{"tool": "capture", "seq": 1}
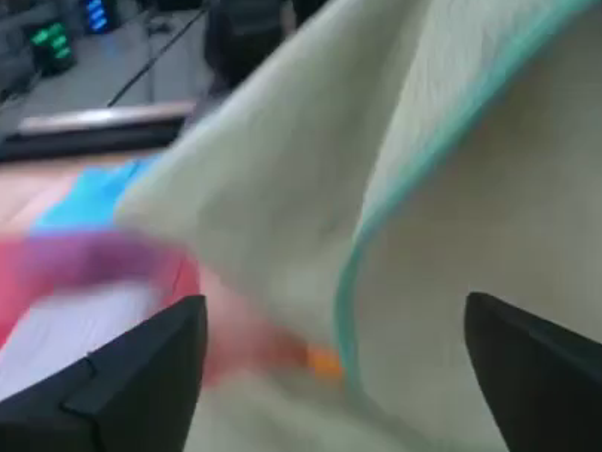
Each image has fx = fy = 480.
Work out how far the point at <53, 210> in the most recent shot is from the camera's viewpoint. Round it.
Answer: 42 cm.
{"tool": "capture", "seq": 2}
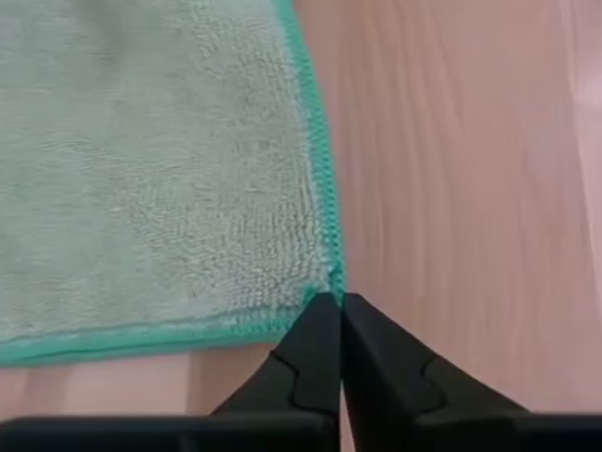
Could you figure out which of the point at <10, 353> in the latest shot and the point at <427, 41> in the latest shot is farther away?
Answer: The point at <427, 41> in the latest shot.
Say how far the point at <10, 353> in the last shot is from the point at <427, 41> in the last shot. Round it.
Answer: 18 cm.
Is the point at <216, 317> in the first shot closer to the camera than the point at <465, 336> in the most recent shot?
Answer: No.
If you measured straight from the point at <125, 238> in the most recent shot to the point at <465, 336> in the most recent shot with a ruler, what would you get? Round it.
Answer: 12 cm.
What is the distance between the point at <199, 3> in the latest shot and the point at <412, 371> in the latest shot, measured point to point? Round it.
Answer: 14 cm.
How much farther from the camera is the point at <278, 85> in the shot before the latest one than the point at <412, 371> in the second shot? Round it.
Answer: 11 cm.
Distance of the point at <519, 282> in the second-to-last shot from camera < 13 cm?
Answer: No.
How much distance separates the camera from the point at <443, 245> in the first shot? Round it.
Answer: 18 cm.
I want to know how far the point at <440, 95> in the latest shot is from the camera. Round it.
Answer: 19 cm.
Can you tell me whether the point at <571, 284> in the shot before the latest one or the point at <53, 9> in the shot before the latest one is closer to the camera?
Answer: The point at <571, 284> in the shot before the latest one.
